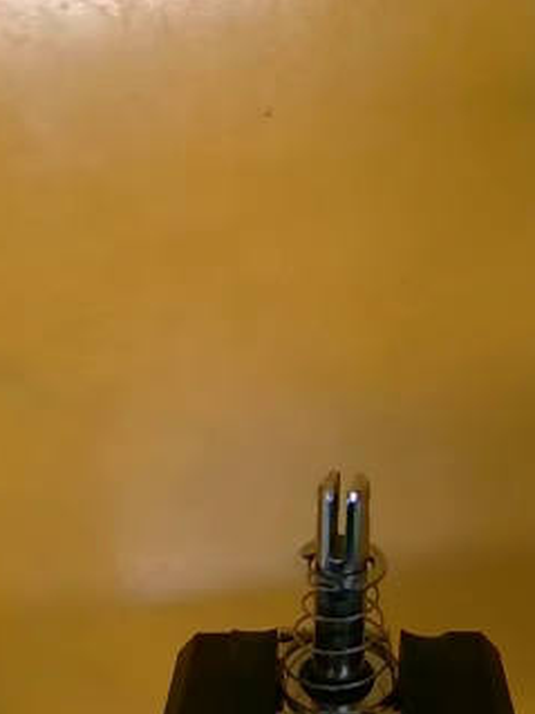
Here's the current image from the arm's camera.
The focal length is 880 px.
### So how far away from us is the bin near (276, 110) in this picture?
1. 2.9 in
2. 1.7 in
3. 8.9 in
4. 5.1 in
4.

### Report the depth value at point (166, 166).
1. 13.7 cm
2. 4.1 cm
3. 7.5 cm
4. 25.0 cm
1.

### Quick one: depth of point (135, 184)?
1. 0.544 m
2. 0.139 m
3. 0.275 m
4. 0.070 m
2.

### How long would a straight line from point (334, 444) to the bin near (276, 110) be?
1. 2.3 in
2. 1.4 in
1.

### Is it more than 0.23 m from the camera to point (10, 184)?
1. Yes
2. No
2.

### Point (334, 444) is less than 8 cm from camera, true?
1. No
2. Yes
1.

